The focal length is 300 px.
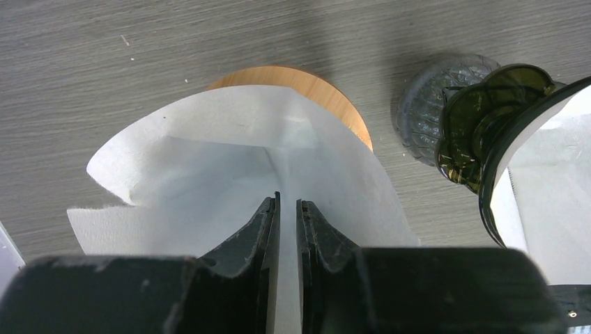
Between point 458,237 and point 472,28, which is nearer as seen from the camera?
point 472,28

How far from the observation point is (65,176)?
0.353 meters

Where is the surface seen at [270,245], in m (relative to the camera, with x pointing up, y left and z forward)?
(-0.025, 0.008, 0.098)

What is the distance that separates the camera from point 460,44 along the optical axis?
28.2 centimetres

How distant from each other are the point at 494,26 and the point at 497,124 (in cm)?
13.7

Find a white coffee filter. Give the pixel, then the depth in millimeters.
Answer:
[230, 159], 145 millimeters

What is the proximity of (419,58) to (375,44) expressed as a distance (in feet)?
0.147

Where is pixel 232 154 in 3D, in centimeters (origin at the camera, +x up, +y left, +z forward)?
(0.7, 3.0, 14.5)

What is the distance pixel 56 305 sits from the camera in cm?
3.0

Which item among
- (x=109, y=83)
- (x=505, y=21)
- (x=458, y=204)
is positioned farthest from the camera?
(x=458, y=204)

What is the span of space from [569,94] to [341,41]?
20.0cm

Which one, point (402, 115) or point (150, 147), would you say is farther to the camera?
point (402, 115)

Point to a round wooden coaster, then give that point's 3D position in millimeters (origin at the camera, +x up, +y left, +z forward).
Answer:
[318,90], at (41, -12, 161)

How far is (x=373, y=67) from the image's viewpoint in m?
0.293

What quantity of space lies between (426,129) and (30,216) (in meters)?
0.475

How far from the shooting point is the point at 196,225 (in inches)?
5.66

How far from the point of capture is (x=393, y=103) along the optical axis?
30.6 centimetres

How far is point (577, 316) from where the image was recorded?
401 millimetres

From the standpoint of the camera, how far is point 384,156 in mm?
329
